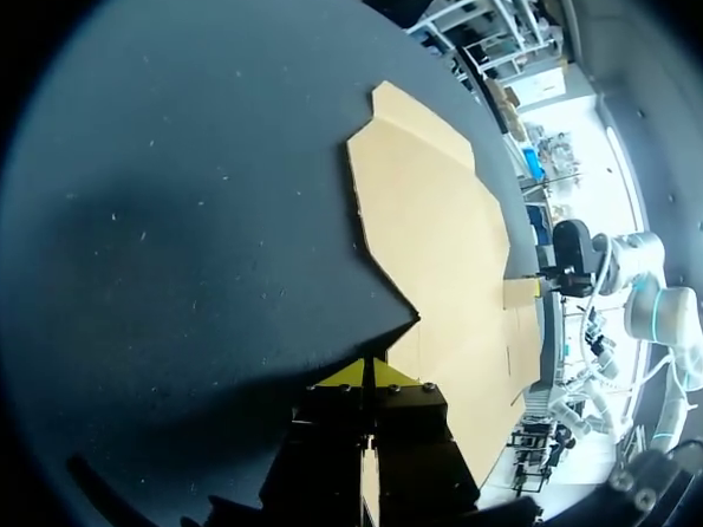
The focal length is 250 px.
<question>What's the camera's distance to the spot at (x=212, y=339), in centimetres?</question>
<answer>Roughly 7.1 centimetres</answer>
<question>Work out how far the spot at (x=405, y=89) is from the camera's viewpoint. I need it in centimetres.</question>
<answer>Roughly 20.3 centimetres</answer>
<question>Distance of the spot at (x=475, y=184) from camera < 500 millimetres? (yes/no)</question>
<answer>Yes</answer>
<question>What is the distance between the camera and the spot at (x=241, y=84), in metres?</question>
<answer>Roughly 0.092 metres</answer>
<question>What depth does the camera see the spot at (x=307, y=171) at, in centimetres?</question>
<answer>Roughly 11.0 centimetres</answer>
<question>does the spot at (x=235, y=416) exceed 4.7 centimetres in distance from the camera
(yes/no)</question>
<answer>Yes</answer>
